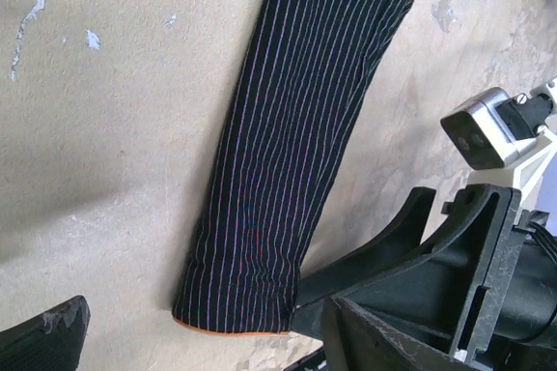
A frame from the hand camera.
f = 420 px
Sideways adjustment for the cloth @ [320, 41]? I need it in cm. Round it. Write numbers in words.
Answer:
Five centimetres to the right
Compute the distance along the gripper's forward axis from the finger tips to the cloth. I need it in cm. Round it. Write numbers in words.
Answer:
Fifteen centimetres
